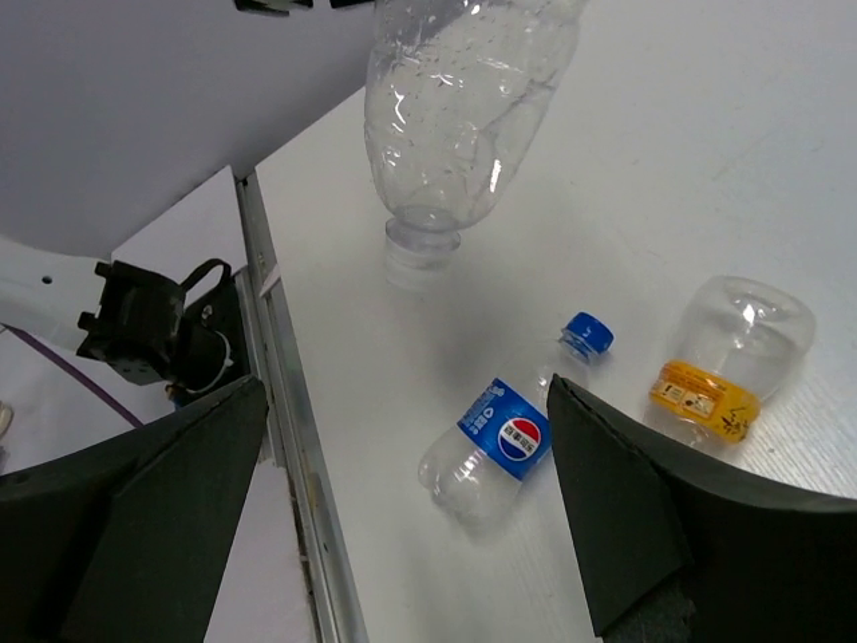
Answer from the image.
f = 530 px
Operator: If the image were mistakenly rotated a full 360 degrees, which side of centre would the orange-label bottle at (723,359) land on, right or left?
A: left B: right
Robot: B
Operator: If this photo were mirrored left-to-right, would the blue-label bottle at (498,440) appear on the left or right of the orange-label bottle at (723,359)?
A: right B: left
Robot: A
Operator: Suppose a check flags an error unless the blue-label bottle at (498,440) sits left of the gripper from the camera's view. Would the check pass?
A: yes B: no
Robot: B
